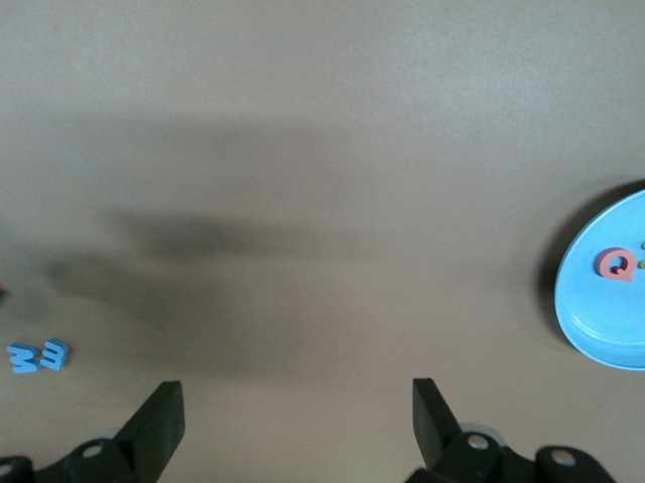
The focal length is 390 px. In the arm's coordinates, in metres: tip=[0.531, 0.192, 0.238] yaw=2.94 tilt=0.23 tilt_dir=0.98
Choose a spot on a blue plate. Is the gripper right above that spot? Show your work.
Blue plate: at (601, 277)
Where the gripper would land: (332, 224)
Gap right in the image ≈ 0.269 m
Gap up in the image ≈ -0.052 m
Image right, in the arm's axes = (cos(yaw), sin(yaw)) = (cos(2.94), sin(2.94)) = (-0.980, 0.200)
Image up, in the arm's axes = (-sin(yaw), cos(yaw)) = (-0.200, -0.980)
Move = gap right × image right + gap up × image up = 0.269 × (-0.980, 0.200) + (-0.052) × (-0.200, -0.980) = (-0.253, 0.105) m
Goal = tip + move = (0.531, 0.192) + (-0.253, 0.105) = (0.278, 0.297) m
Length of the move = √((-0.253)² + 0.105²) = 0.274 m
Lined up (within 0.02 m)? 0.274 ≥ 0.02, so no
